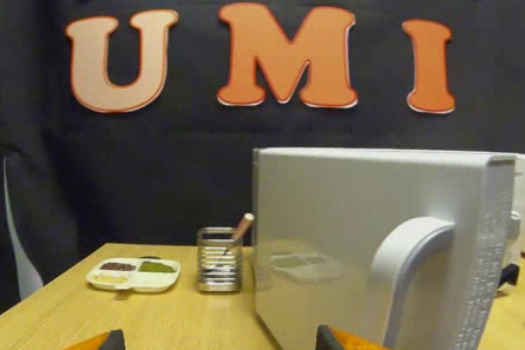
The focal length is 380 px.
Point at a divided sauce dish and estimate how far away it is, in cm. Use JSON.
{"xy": [133, 273], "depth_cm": 64.6}
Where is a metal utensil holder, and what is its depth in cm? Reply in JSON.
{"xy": [220, 264], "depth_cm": 64.1}
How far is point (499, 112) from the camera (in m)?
0.87
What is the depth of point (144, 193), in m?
1.00
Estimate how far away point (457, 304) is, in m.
0.15
